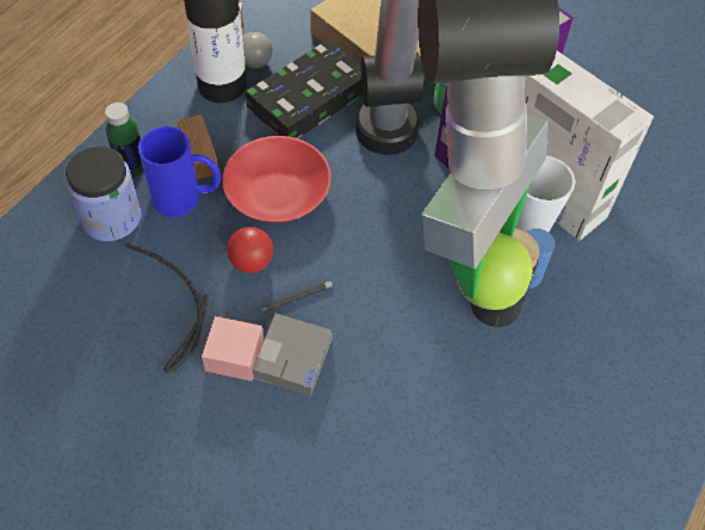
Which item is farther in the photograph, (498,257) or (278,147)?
(278,147)

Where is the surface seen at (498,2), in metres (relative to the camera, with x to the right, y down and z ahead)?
(0.090, -0.163, 0.542)

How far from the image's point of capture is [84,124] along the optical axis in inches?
88.57

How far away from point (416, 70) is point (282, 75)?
0.233 meters

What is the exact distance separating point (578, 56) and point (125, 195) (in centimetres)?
74.2

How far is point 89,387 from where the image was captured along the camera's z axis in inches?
41.89

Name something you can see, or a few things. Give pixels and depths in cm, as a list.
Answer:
- bowl (276,178): 123.9 cm
- bottle (124,136): 116.9 cm
- ball (257,49): 131.5 cm
- box (292,354): 106.8 cm

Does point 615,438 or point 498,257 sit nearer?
point 498,257

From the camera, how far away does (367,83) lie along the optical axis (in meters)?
1.167

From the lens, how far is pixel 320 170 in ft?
4.035

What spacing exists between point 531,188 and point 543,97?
14.0 cm

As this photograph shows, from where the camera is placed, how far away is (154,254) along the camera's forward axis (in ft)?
3.814

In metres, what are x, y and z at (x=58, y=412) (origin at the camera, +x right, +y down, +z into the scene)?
(-0.353, 0.178, 1.045)

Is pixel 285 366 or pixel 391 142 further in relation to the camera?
pixel 391 142

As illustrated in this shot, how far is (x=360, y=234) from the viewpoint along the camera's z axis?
3.928ft

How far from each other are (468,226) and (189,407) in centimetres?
54.0

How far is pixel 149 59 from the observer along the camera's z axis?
2.382 meters

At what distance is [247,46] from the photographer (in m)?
1.315
